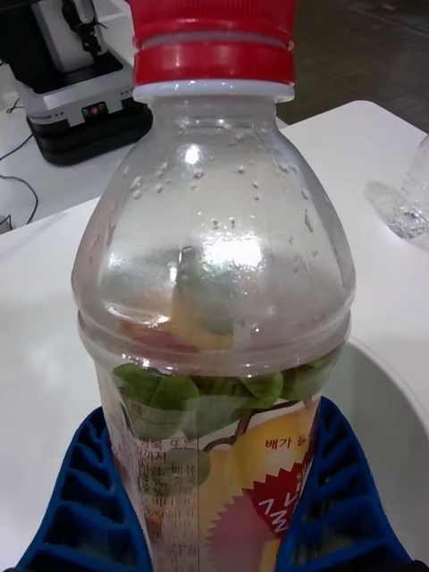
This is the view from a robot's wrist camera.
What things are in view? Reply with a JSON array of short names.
["plastic bottle with red cap", "blue gripper fingers", "white table", "black and grey device", "black cable", "clear plastic object", "white round container"]
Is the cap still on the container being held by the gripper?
Yes, the cap is on it.
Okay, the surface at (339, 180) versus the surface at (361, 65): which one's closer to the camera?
The surface at (339, 180), I think.
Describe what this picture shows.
Blue gripper fingers hold a clear plastic bottle with a red cap and a fruit-patterned label with Korean text, above a white table with a black and grey device in the background.
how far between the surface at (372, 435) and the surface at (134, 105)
About 2.21 metres.
